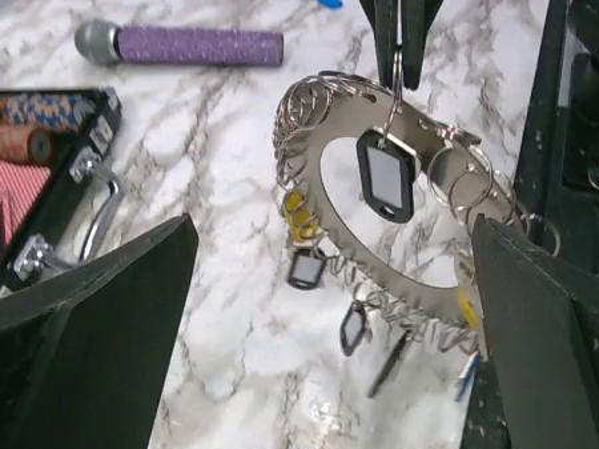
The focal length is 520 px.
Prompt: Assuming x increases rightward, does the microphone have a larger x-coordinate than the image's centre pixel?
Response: No.

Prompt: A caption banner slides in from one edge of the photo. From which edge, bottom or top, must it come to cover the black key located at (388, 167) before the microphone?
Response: Bottom.

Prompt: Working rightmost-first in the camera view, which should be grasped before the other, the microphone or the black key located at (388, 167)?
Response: The black key.

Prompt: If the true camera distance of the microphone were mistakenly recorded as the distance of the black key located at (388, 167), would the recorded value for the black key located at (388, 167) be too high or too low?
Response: Too high.

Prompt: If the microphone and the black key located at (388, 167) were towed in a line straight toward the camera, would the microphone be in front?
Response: No.

